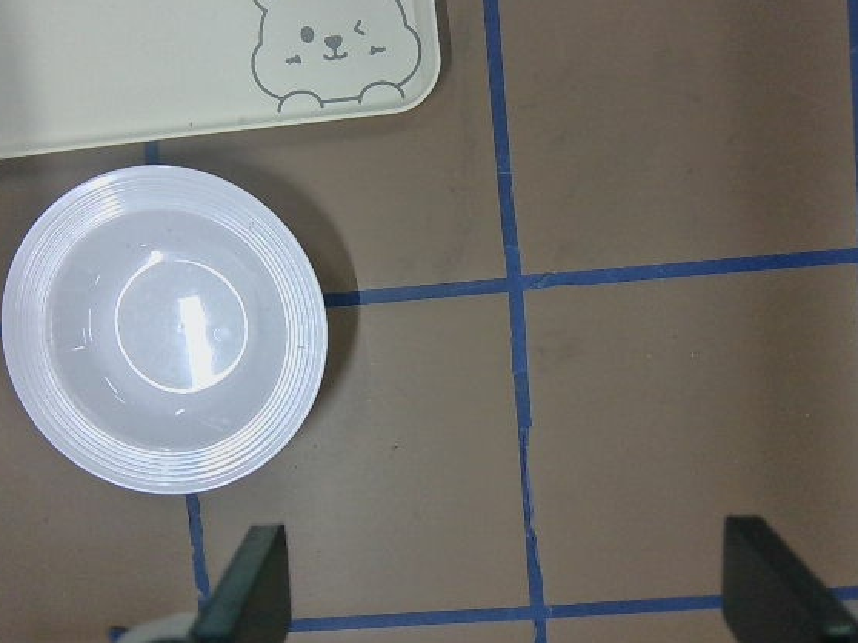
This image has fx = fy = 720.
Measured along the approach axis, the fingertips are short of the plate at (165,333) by 35 centimeters.
